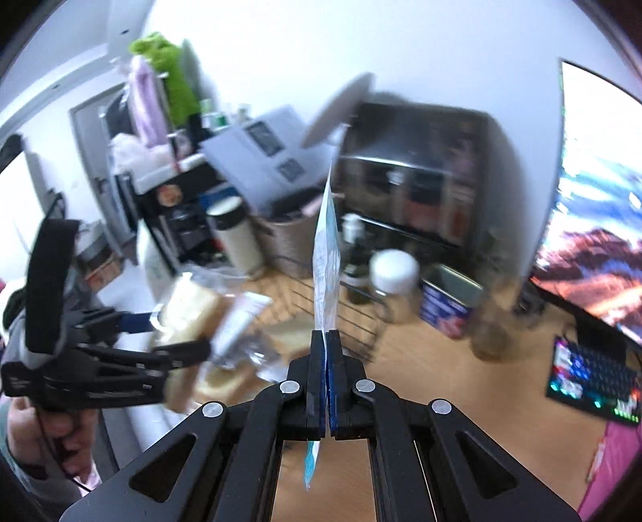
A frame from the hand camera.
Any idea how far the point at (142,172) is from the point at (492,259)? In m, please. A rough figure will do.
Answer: 0.72
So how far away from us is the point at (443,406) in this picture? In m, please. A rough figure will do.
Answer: 0.06
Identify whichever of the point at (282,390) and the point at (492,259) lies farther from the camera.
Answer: point at (492,259)
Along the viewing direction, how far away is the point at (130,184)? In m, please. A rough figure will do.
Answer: 0.35
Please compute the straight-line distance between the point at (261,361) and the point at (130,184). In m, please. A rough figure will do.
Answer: 0.41
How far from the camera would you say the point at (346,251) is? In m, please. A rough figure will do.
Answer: 0.42
